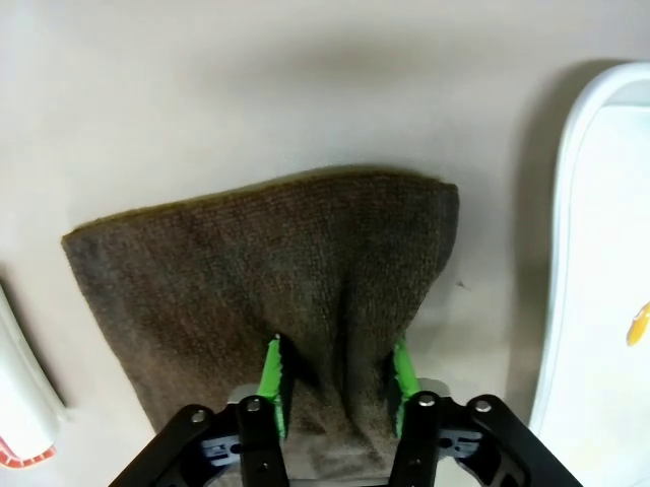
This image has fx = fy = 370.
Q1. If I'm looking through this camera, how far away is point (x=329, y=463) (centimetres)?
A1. 16.8

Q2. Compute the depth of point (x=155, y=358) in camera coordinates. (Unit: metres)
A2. 0.166

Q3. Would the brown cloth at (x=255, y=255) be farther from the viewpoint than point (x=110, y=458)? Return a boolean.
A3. false

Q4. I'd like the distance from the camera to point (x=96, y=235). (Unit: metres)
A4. 0.147

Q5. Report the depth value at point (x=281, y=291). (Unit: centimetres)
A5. 14.5

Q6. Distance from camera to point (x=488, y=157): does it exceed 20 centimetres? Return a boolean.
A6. false

